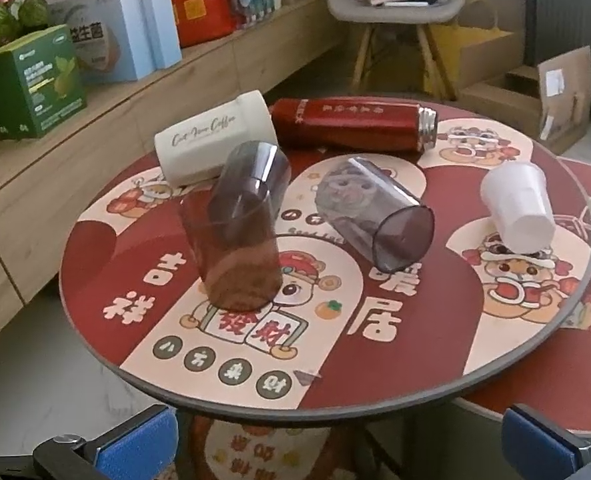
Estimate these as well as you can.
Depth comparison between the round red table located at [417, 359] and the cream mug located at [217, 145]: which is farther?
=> the cream mug
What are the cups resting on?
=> Table
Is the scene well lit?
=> Yes, fairly evenly lit
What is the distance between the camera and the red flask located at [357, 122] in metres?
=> around 0.565 metres
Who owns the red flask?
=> The photo can't show who owns it.
